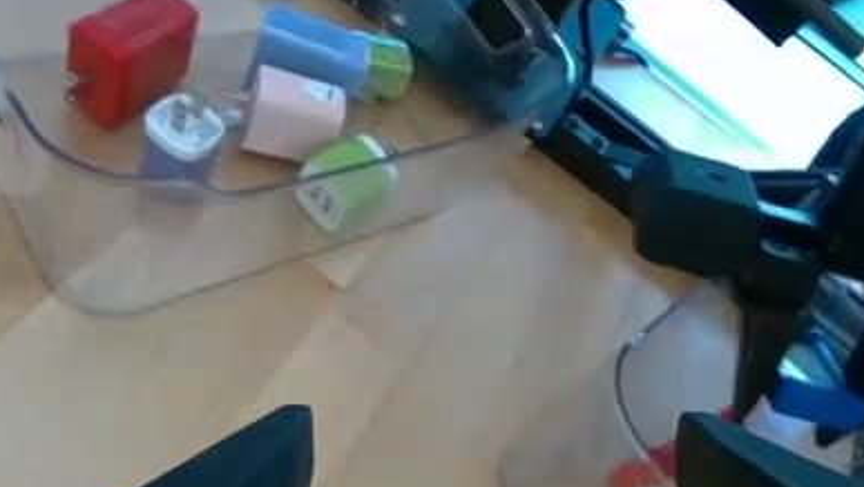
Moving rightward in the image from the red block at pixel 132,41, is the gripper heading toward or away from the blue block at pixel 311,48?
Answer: toward
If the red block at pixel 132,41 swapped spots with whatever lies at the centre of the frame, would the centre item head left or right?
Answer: left
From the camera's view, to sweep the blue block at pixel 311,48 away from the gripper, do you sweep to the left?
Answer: yes
